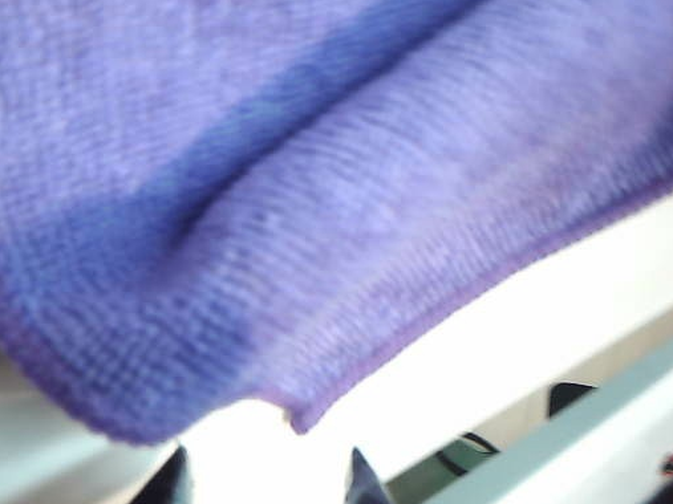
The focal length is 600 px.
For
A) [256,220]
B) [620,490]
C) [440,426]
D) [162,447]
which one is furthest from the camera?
[620,490]

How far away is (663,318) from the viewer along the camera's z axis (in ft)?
1.058

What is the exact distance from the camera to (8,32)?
7.9 centimetres

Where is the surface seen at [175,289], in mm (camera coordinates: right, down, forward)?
(-27, 6, 100)

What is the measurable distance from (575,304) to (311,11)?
171mm

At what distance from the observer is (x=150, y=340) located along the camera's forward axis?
0.098m

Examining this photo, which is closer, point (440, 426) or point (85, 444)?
point (85, 444)

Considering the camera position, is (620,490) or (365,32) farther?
(620,490)

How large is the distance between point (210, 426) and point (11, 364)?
49mm

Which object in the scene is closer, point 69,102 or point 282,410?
point 69,102

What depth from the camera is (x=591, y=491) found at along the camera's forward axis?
36.0 centimetres

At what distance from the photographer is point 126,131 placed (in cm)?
9.4

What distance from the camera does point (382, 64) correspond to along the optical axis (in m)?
0.121

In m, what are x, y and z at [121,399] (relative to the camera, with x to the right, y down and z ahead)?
(-0.034, 0.024, 0.097)

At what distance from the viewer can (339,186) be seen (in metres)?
0.109

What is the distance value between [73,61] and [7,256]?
1.19 inches

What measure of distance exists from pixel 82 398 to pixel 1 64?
5.1cm

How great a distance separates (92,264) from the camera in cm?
9.7

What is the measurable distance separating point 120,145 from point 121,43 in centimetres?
1.6

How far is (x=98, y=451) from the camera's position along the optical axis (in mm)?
116

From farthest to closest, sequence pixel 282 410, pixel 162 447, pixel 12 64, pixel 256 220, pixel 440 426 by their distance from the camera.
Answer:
pixel 440 426, pixel 282 410, pixel 162 447, pixel 256 220, pixel 12 64

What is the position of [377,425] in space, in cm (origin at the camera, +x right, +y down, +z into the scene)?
(1.2, 5.1, 17.9)

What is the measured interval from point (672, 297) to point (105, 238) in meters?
0.294
